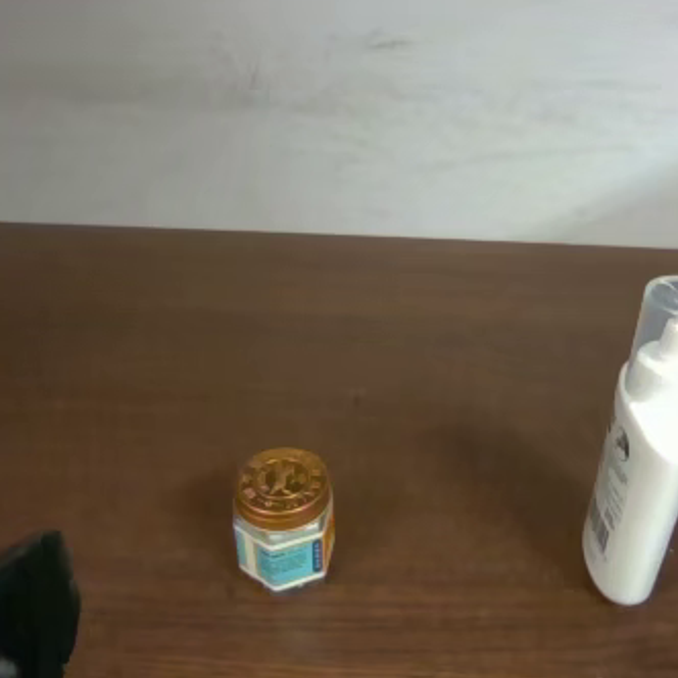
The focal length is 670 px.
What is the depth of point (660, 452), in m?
0.236
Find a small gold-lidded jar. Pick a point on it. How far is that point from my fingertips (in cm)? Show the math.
Where the fingertips would meet: pixel (396, 563), depth ≈ 9.5 cm
Small gold-lidded jar: pixel (284, 529), depth ≈ 26.7 cm
Forward = object depth - fingertip depth = 26.7 - 9.5 = 17.2 cm
Right of the fingertips ≈ -4.7 cm
Down from the fingertips ≈ 4.7 cm
Distance = √(forward² + right² + down²) = √(17.2² + (-4.7)² + 4.7²) = 18.4 cm
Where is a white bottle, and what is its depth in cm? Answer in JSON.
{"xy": [660, 421], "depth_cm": 23.9}
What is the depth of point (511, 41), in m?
0.548
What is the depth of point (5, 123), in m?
0.601
